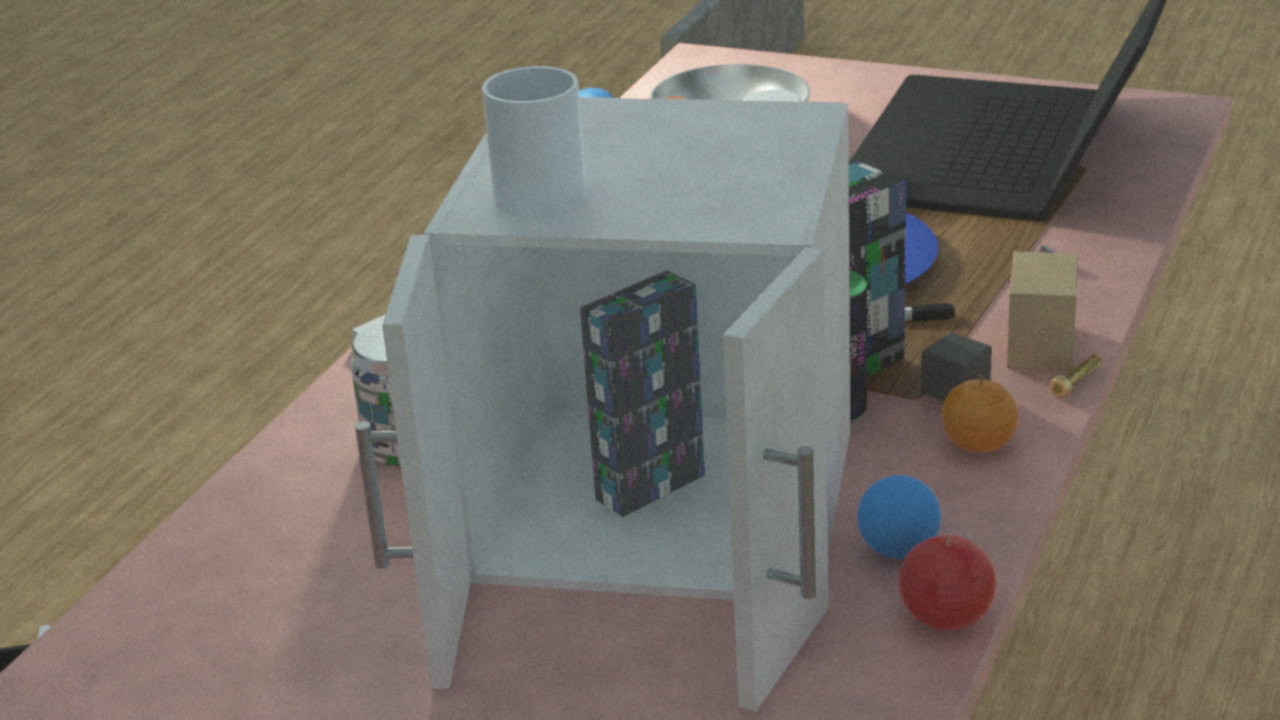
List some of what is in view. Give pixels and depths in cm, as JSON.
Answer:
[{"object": "bolt", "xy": [1073, 376], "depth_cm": 184.1}, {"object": "laptop", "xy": [995, 136], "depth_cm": 230.8}]

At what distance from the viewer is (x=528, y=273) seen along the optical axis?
176.2cm

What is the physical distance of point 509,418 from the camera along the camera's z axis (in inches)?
67.68

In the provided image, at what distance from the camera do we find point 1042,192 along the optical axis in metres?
2.176

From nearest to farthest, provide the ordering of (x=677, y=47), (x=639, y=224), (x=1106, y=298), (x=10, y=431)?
(x=639, y=224) → (x=1106, y=298) → (x=677, y=47) → (x=10, y=431)

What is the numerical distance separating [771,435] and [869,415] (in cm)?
44.2

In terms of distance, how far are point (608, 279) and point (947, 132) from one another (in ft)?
2.290

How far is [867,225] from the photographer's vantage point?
180.6 cm

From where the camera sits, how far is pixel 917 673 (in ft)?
4.946

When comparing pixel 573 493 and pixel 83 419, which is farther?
pixel 83 419

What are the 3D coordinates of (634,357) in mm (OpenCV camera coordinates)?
(-4, -2, 1634)

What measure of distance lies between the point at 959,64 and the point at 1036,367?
2933 mm

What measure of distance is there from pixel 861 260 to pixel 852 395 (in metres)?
0.122

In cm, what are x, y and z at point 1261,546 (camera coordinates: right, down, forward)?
(91.5, 27.4, 300.1)

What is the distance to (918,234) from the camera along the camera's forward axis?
210.3cm

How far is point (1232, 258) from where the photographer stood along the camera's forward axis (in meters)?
3.796

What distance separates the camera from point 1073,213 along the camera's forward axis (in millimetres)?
2160

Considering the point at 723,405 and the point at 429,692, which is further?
the point at 723,405
